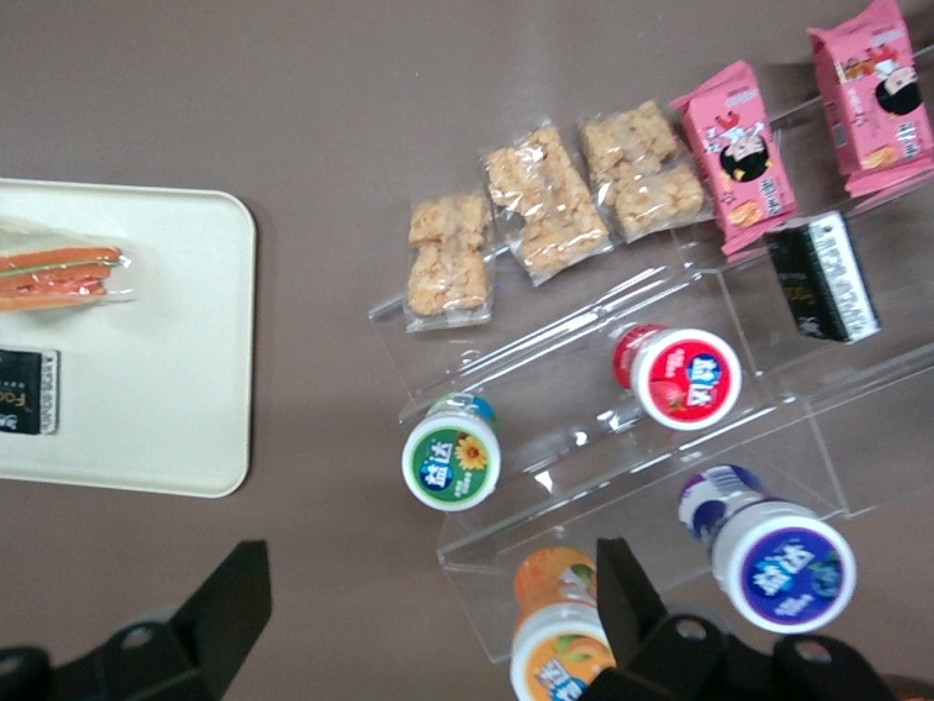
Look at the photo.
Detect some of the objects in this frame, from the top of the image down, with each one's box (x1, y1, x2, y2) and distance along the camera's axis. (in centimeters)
pink snack package: [808, 0, 934, 196], 37.7 cm
pink snack package: [671, 61, 797, 256], 38.4 cm
clear plastic tray: [371, 99, 934, 662], 46.1 cm
white tray: [0, 180, 255, 498], 50.0 cm
black box: [765, 212, 880, 343], 31.8 cm
wrapped sandwich: [0, 218, 130, 311], 43.6 cm
black box: [0, 349, 58, 435], 47.9 cm
blue-label white bottle: [679, 464, 857, 634], 24.4 cm
orange-label white bottle: [511, 546, 614, 701], 25.4 cm

